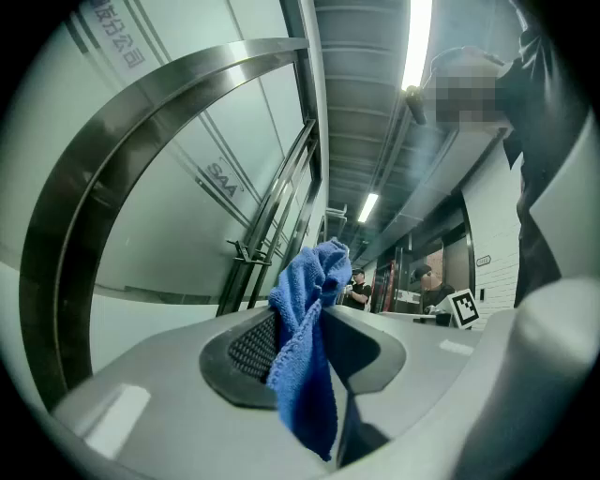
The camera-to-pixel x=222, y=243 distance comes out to 0.64 meters.
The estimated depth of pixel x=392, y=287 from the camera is 3.18 meters.
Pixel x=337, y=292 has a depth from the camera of 0.10 meters.
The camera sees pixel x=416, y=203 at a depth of 2.30 meters.
